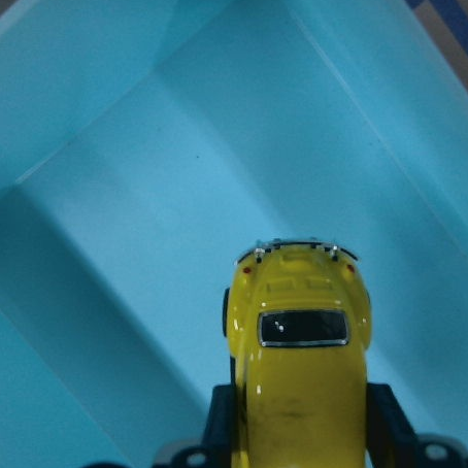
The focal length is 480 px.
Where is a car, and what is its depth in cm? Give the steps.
Pixel: (298, 323)
Edge pixels: (232, 363), (365, 363)
Apparent size = 365 - 232 = 133 px
Real size ≈ 4.2 cm
Distance from the camera = focal length * real size / apparent size = 480 * 4.2 / 133 = 15.2 cm
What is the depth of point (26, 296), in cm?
26.3
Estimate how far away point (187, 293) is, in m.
0.258
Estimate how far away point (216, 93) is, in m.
0.240
